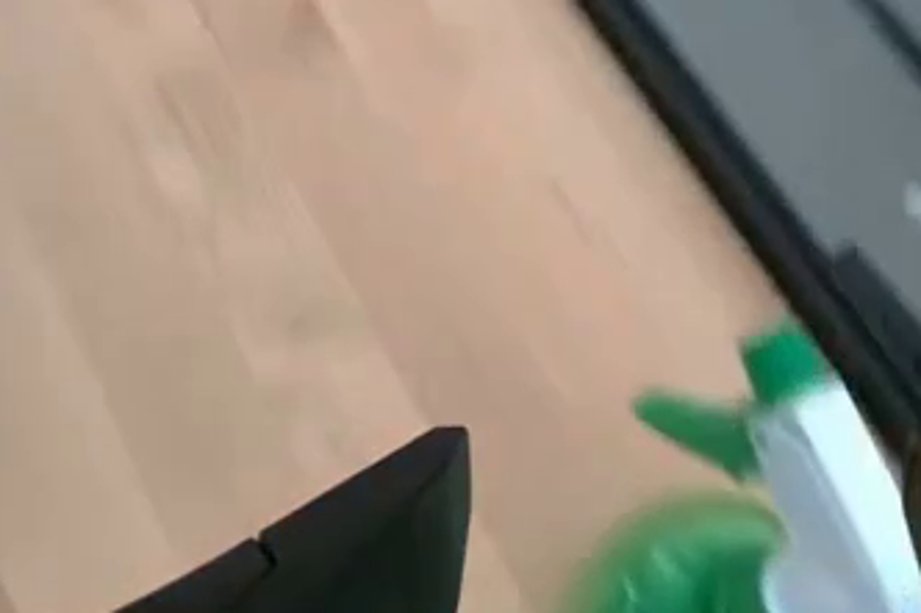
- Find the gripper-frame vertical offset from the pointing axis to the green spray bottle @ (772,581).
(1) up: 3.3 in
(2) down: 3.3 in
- (2) down: 3.3 in
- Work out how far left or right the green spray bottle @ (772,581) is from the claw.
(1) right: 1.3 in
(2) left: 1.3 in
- (1) right: 1.3 in
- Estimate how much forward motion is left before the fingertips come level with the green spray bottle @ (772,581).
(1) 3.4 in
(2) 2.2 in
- (1) 3.4 in
